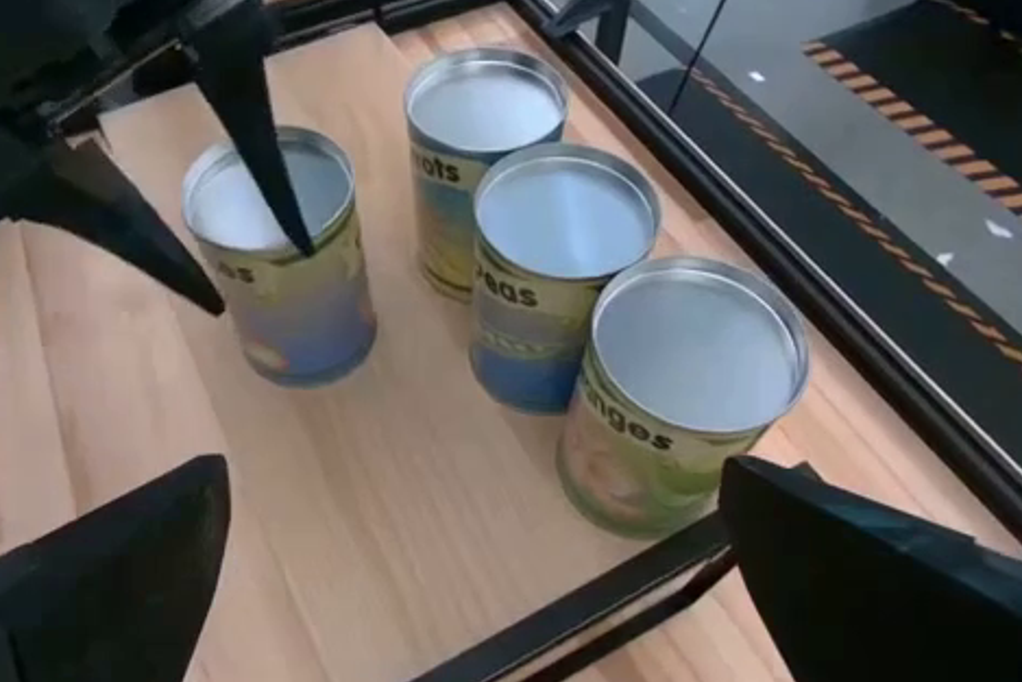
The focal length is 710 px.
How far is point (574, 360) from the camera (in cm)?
28.3
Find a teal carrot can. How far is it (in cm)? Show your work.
Position in the image: (484, 94)
Opposite edges: (417, 225), (516, 53)
Span in the image = sqrt((516 - 417)**2 + (225 - 53)**2) = 198 px
Actual span ~ 8.7 cm
Depth = focal length * actual span / span in the image = 710 * 8.7 / 198 = 31.2 cm
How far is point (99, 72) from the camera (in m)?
0.202
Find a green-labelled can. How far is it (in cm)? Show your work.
Position in the image: (694, 373)
Opposite edges: (580, 374), (769, 424)
Span in the image = sqrt((769 - 580)**2 + (424 - 374)**2) = 196 px
Actual span ~ 5.9 cm
Depth = focal length * actual span / span in the image = 710 * 5.9 / 196 = 21.4 cm
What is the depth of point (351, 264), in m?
0.284
